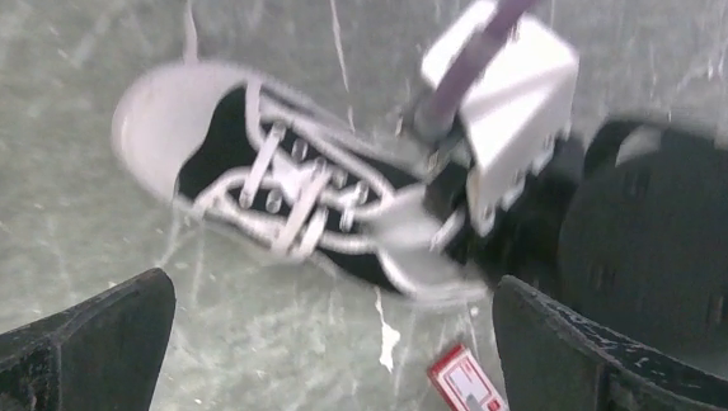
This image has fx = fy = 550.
Query: I need to know if the spot at x=341, y=374 is closer than 30 centimetres to the camera. Yes or no?
Result: No.
Query: camera to the spot at x=165, y=374 distance pls
Round it.
Result: 38 centimetres.
Query: Judging from the image, how far is the spot at x=588, y=223 from the spot at x=165, y=374? Round it.
Result: 33 centimetres.
